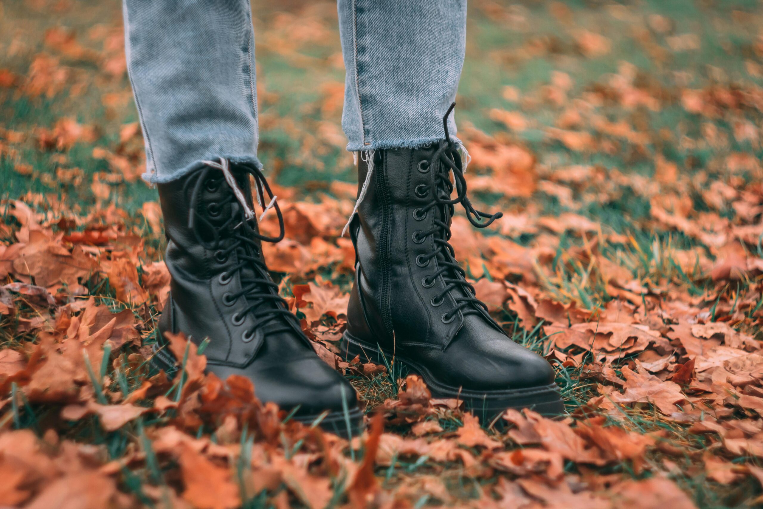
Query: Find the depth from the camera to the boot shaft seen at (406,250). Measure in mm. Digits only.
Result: 644
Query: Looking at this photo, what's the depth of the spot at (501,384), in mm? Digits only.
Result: 580
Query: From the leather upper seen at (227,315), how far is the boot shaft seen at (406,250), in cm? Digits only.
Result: 18.6
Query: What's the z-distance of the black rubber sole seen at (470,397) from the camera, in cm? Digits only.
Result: 59.4
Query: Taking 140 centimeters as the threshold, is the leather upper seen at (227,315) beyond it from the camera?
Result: Nope.
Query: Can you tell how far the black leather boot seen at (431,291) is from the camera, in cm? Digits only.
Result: 63.5
